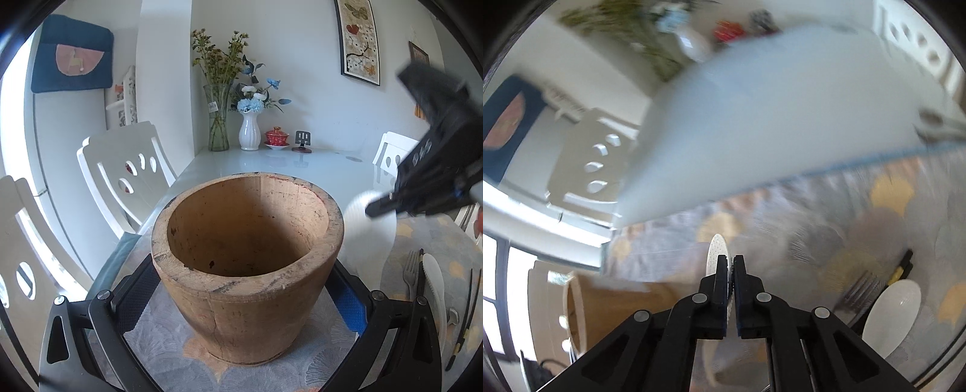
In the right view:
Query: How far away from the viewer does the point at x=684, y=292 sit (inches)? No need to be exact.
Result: About 8 inches
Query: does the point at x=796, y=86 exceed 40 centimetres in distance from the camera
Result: Nope
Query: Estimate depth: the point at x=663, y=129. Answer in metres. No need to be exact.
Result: About 0.38 metres
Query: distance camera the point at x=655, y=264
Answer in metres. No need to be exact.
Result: About 0.24 metres
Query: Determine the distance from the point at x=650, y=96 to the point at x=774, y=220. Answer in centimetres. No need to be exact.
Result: About 63 centimetres
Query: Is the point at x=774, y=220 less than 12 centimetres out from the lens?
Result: Nope
